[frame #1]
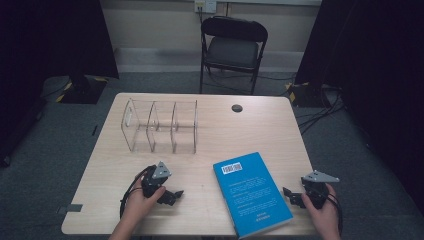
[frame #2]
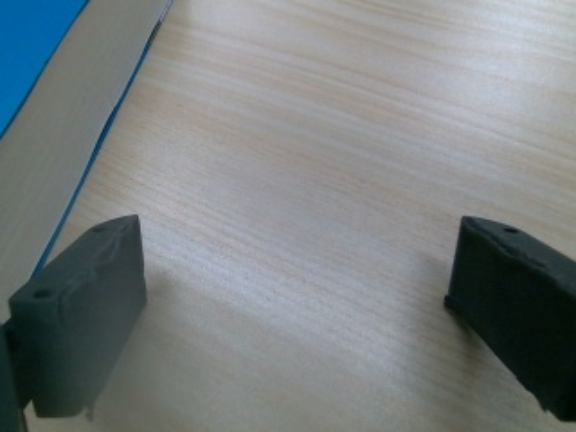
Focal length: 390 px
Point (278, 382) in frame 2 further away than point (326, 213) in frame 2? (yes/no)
no
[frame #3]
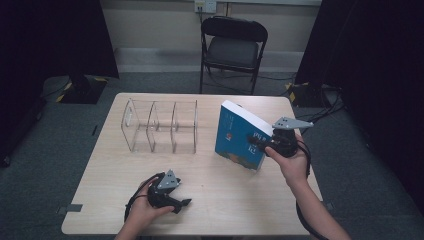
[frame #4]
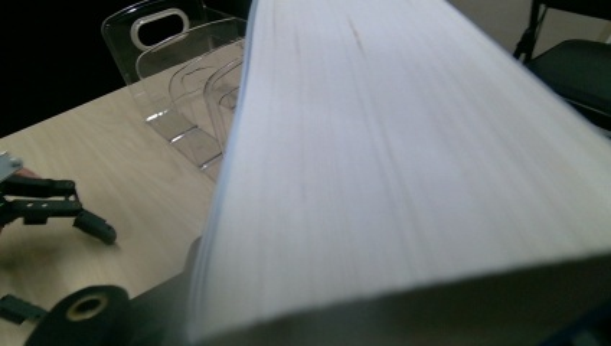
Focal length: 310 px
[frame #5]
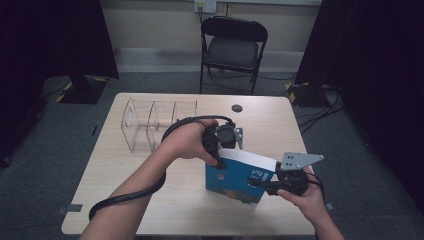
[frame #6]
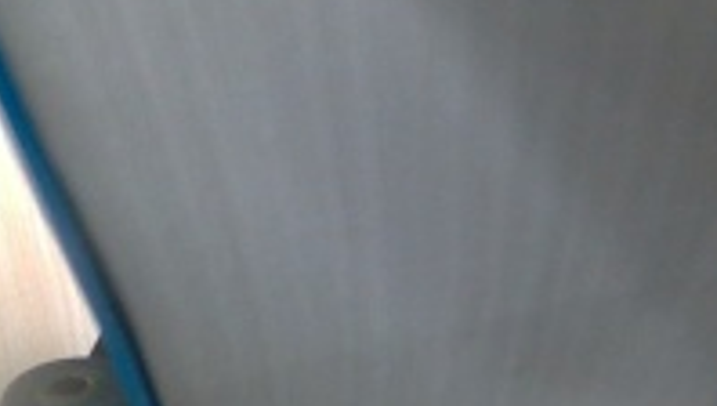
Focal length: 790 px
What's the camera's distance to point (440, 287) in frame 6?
5.5 cm
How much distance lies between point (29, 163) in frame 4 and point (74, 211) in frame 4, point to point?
20.4 cm
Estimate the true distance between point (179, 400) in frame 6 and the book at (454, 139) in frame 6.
3.2 cm
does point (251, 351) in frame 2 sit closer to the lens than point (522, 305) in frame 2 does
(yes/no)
no
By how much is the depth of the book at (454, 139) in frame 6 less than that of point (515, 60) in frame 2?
10.6 cm
